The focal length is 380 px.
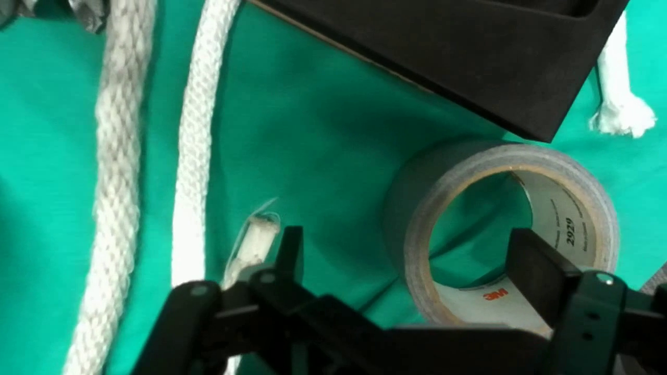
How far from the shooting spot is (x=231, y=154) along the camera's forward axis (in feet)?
0.61

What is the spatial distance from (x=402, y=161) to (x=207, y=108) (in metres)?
0.10

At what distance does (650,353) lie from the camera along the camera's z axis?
11.3 cm

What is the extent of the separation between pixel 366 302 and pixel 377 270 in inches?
0.82

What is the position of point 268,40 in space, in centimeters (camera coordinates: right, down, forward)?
(-3.0, -6.8, 17.4)

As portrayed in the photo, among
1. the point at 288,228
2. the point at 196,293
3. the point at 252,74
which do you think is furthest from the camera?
the point at 252,74

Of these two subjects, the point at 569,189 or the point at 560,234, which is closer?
the point at 569,189

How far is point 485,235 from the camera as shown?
21.2cm

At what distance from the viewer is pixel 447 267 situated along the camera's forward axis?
8.51 inches

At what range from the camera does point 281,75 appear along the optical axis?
0.585ft

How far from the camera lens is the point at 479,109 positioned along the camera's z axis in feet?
0.52

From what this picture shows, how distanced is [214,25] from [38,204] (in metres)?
0.12

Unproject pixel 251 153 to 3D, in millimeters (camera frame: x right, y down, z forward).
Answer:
(-41, -17, 187)

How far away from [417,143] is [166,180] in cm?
12.6

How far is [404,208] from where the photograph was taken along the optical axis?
0.17 m

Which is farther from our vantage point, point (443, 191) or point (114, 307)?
point (114, 307)

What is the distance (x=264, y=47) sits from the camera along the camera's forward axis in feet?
0.57

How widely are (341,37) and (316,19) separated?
1.2cm

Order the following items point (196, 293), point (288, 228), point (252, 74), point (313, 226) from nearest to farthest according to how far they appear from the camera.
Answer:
point (196, 293) → point (288, 228) → point (252, 74) → point (313, 226)

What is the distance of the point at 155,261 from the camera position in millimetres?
198

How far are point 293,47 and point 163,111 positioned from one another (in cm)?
6.8

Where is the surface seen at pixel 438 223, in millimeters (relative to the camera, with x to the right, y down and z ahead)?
(56, 19, 208)
